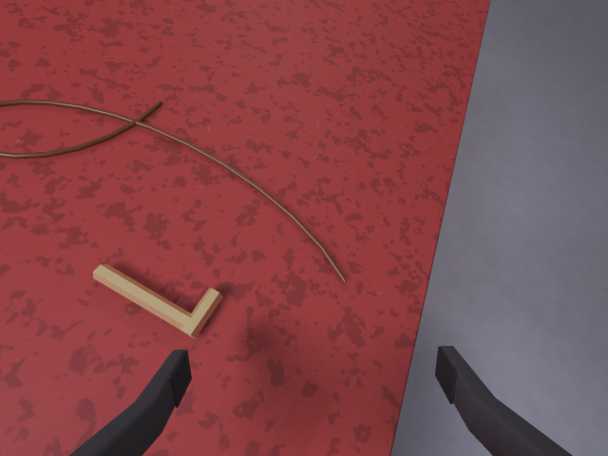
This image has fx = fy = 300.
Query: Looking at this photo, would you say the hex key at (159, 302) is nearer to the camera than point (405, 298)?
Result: Yes.
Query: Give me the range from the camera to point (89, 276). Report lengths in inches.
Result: 6.5 in.
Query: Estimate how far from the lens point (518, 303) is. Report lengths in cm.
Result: 103.1 cm.
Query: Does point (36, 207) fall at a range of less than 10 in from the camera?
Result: Yes.
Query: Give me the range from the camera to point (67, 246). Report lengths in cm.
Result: 16.9 cm.
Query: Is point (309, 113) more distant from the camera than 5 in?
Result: Yes.
